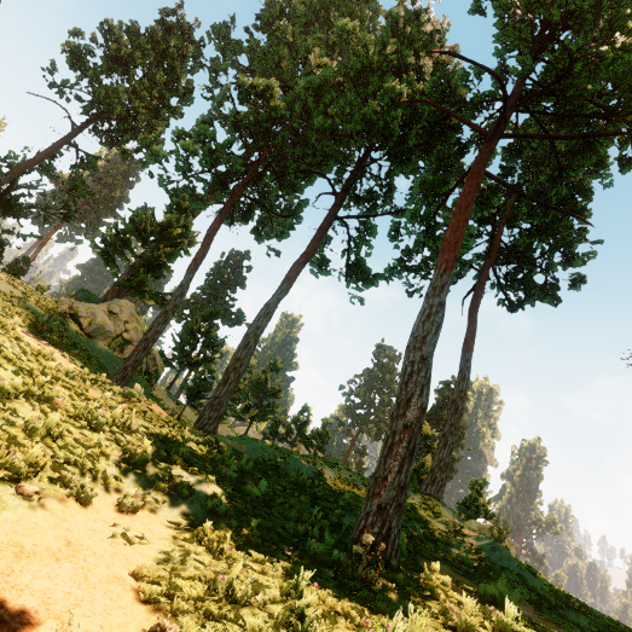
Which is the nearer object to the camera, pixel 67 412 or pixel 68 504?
pixel 68 504

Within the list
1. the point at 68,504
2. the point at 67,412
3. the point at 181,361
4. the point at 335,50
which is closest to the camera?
the point at 68,504

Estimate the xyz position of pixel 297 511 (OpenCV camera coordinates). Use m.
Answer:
(-0.49, 5.05, 10.38)

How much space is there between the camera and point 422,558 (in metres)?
10.3

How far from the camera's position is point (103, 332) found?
2240 cm

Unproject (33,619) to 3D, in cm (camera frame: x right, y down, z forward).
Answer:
(-258, 274, 360)

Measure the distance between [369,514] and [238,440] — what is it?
1254cm

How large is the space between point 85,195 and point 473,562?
3605cm

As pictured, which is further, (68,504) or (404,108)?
(404,108)

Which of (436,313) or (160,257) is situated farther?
(160,257)

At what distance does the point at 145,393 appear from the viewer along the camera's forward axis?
65.6 ft

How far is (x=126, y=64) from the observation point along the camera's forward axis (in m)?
29.9

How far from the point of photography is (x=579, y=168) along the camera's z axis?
16733 millimetres

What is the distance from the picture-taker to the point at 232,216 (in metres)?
22.0

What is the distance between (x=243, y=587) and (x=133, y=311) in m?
22.9

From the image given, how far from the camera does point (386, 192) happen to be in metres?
24.2

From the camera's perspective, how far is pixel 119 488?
740 cm

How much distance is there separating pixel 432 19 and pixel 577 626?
30.6 m

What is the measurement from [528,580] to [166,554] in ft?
34.2

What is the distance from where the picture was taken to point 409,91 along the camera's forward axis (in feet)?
61.7

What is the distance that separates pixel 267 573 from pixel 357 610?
54.4 inches

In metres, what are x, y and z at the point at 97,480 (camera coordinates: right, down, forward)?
(-3.97, 2.94, 7.06)

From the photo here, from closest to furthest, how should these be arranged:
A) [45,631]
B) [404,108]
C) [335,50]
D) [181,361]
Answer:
[45,631] < [404,108] < [181,361] < [335,50]
